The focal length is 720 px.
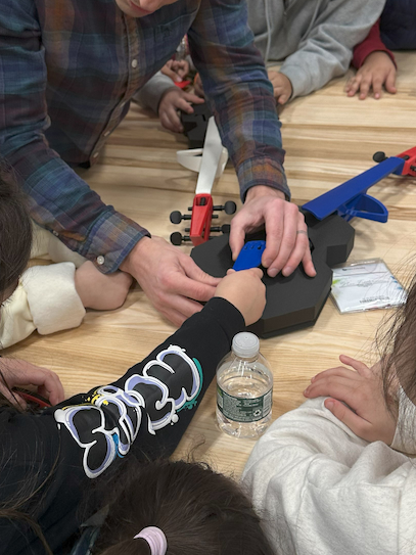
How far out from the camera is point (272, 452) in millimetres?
880

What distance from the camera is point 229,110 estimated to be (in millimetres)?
1449

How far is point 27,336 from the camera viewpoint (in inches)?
43.7

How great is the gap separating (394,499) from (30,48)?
0.90 metres

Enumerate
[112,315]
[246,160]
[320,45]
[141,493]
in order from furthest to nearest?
[320,45]
[246,160]
[112,315]
[141,493]

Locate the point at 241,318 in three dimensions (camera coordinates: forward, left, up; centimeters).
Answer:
(104, -5, -6)

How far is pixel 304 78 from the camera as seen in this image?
68.7 inches

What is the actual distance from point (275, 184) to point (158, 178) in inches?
10.7

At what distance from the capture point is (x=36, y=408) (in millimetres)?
950

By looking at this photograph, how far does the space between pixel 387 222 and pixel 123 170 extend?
554 mm

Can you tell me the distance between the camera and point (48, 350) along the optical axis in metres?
1.09

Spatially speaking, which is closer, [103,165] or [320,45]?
[103,165]

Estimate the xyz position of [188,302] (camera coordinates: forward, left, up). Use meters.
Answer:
(1.11, 0.03, -0.04)

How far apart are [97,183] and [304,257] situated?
1.66ft

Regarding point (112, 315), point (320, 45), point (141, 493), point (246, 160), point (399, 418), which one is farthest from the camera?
point (320, 45)

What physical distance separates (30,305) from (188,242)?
12.8 inches

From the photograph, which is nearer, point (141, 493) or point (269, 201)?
point (141, 493)

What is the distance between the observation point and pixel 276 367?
106cm

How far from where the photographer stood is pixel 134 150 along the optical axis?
1581 millimetres

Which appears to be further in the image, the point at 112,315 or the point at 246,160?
the point at 246,160

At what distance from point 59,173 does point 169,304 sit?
11.9 inches

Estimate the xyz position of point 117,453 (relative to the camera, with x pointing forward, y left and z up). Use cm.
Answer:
(84, 11, -20)

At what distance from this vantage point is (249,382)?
3.37 feet
